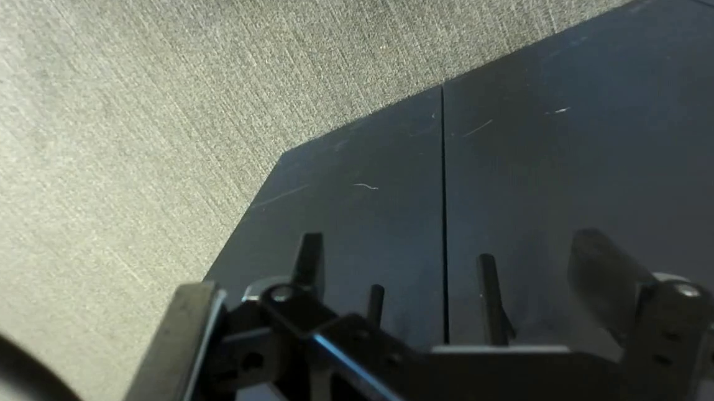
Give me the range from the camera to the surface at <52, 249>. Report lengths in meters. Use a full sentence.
The camera is separated from the surface at <52, 249> by 1.240 meters.
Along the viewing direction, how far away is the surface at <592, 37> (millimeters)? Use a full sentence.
In camera coordinates, the surface at <592, 37> has a depth of 575 millimeters.
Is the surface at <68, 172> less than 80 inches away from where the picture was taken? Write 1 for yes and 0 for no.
1
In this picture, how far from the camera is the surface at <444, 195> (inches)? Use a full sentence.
The range from the camera to the surface at <444, 195> is 17.9 inches.
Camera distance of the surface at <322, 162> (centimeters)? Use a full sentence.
Relative to the camera, the surface at <322, 162> sits at a depth of 72.1 centimeters.
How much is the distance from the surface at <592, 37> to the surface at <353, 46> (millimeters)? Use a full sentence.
The actual distance between the surface at <592, 37> and the surface at <353, 46> is close to 405 millimeters.
